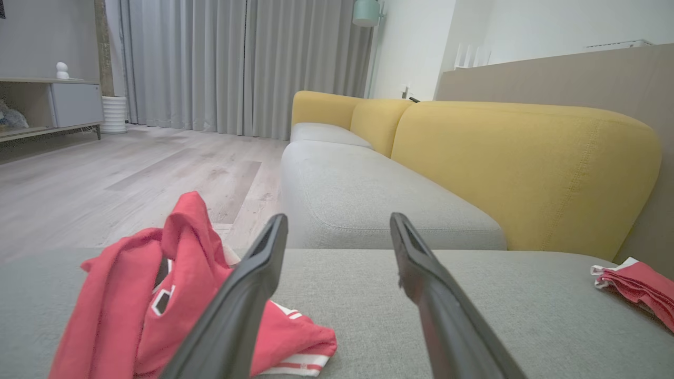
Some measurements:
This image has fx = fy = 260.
Q1. How far apart are point x=356, y=260 and the low cabinet at x=74, y=102 in real space, point to point? Roughly is fine. Use a full sentence.
A1. A straight line from point x=356, y=260 to the low cabinet at x=74, y=102 would be 2.6 m long.

Q2. The low cabinet at x=74, y=102 or the yellow backrest at x=526, y=168: which one is farther away from the camera? Use a full sentence.
A2. Between the low cabinet at x=74, y=102 and the yellow backrest at x=526, y=168, the object deeper in the scene is the low cabinet.

Q3. Roughly how much farther back than point x=356, y=260 is point x=551, y=33? Roughly is fine. Use a full sentence.
A3. Behind point x=356, y=260, at a greater camera distance, sits point x=551, y=33, by 0.8 m.

Q4. Is it point x=427, y=221 or point x=125, y=92 that's farther from the camera? Use a full sentence.
A4. Between point x=427, y=221 and point x=125, y=92, the object deeper in the scene is point x=125, y=92.

Q5. How much distance separates the camera from point x=206, y=52? Roughly is fine. Tell me briefly.
A5. In camera coordinates, point x=206, y=52 has a depth of 3.0 m.

Q6. Tell me the depth offset from point x=386, y=284 to point x=420, y=107. Roughly is fine. Tell me briefly.
A6. The extra depth of point x=420, y=107 over point x=386, y=284 is 1.1 m.

Q7. Can you measure point x=551, y=33 to the yellow backrest at x=526, y=168? Roughly is fine. Tell me briefly.
A7. Straight-line distance, point x=551, y=33 to the yellow backrest at x=526, y=168: 1.1 m.

